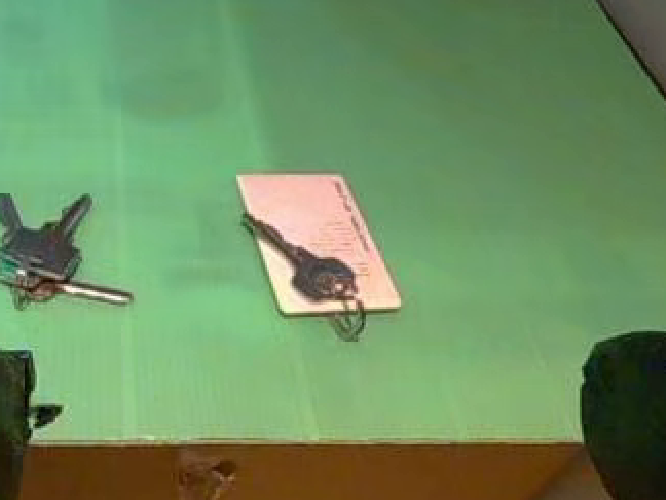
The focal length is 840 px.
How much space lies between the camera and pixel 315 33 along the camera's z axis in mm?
462

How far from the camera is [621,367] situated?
0.316 feet

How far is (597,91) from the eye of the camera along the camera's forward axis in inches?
19.45

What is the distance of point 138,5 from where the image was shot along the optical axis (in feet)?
1.45

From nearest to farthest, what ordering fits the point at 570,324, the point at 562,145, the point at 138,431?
the point at 138,431 < the point at 570,324 < the point at 562,145

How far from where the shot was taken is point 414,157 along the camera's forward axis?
412 millimetres

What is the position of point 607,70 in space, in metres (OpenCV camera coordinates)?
(0.160, -0.104, 0.512)

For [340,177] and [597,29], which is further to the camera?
[597,29]

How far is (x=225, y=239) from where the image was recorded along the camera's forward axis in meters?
0.34

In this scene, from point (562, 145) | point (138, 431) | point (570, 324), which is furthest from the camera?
point (562, 145)

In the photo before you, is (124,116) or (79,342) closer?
(79,342)

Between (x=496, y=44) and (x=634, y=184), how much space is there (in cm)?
12.0

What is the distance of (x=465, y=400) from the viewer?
328mm

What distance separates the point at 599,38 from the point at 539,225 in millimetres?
190

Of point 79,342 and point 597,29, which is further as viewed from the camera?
point 597,29

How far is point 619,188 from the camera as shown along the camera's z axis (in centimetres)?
43.8

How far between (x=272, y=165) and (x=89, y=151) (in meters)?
0.08

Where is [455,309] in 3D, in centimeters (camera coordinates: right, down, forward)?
(5.0, 2.5, 35.4)

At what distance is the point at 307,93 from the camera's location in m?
0.42

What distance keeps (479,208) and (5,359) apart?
32.5cm

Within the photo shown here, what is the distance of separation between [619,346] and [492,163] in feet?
1.10

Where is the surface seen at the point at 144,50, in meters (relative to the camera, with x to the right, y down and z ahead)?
(-0.094, -0.099, 0.414)

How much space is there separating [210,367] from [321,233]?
0.09 meters
